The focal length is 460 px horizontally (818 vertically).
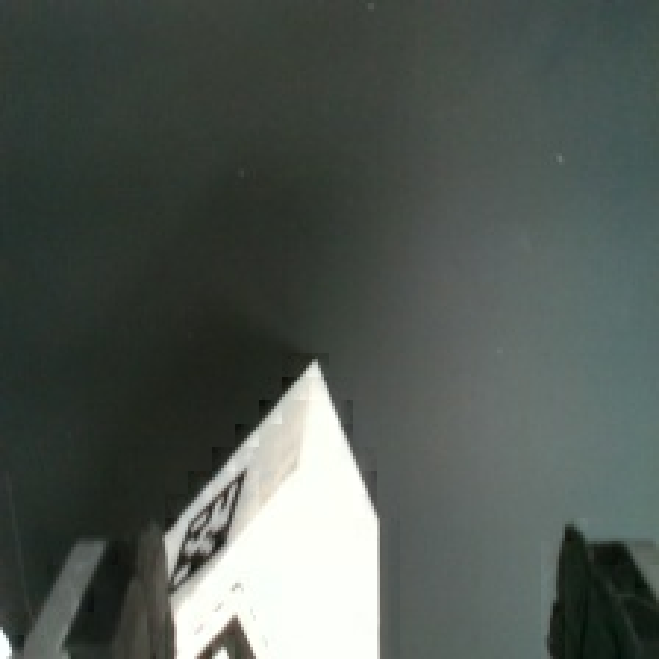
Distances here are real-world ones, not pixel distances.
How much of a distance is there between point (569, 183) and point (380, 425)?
6.8cm

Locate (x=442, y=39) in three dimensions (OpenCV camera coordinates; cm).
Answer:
(3.0, -4.4, 12.7)

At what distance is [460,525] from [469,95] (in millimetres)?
74

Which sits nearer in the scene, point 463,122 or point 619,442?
point 463,122

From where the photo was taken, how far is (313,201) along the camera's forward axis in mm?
128

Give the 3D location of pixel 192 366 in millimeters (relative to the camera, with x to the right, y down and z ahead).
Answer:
(-39, 7, 129)

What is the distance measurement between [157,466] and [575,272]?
0.13 m

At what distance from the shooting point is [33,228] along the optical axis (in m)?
0.12

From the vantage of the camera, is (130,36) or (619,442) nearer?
(130,36)

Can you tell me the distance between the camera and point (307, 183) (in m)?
0.13

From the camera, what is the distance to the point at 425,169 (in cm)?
13.1

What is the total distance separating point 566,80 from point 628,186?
0.03 meters

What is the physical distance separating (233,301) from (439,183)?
0.200ft

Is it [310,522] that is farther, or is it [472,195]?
[472,195]

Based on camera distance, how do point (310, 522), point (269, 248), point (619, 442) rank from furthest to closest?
point (619, 442) → point (269, 248) → point (310, 522)

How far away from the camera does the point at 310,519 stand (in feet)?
0.34

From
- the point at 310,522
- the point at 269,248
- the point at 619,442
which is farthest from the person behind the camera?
the point at 619,442

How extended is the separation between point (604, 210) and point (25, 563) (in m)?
0.18

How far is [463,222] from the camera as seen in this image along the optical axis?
0.13 m

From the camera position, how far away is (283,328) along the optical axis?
0.13m

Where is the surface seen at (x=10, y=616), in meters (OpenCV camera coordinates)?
(-0.092, 0.047, 0.132)

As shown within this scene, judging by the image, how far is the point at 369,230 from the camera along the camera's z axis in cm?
13.1

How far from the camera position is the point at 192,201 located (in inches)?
4.87
